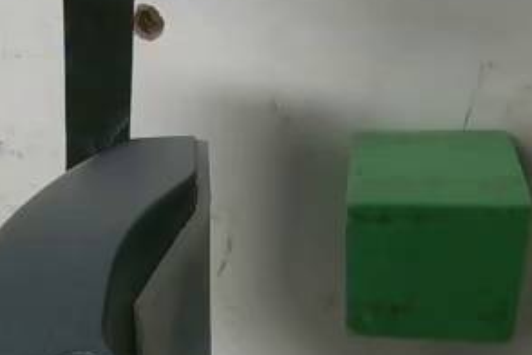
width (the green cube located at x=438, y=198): 3.8 centimeters
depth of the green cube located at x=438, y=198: 15.3 centimeters
